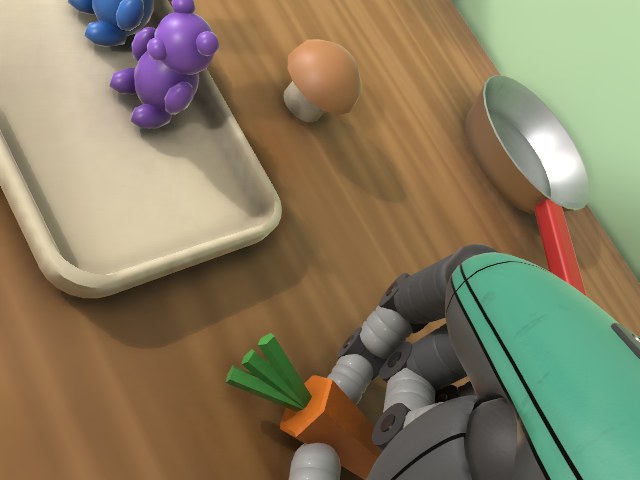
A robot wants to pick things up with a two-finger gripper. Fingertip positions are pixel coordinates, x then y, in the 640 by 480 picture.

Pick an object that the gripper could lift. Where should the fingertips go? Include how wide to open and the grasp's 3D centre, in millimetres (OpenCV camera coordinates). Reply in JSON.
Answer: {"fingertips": [[258, 56], [351, 142]], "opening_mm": 61, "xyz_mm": [-7, -68, 252]}

